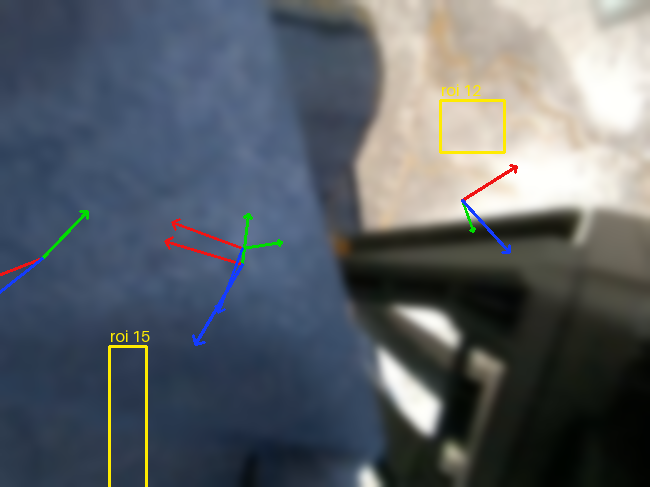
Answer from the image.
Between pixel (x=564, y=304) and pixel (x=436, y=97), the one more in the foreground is pixel (x=564, y=304).
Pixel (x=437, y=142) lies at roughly 0.184m from the camera.
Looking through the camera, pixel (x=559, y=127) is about 0.223m away.
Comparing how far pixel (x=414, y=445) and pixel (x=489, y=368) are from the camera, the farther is pixel (x=414, y=445).
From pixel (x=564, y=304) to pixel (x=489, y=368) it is 0.016m.
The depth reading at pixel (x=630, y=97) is 0.250m.
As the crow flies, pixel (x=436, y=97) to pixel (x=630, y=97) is 0.142m.
